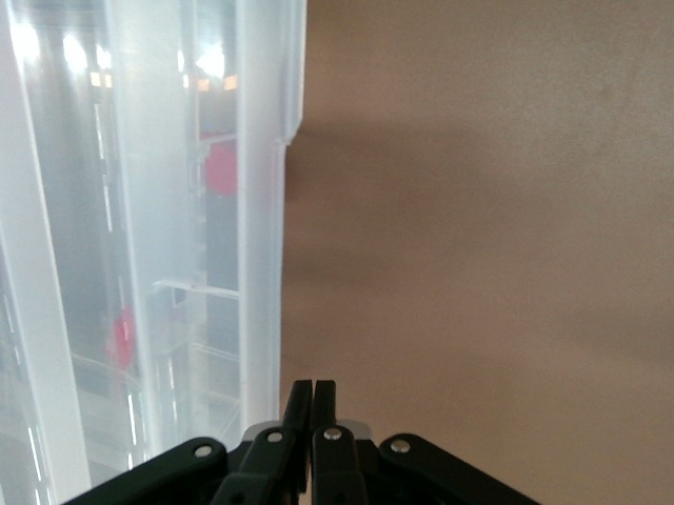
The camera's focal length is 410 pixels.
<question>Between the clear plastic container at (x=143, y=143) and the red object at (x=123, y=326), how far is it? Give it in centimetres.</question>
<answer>~8.7 centimetres</answer>
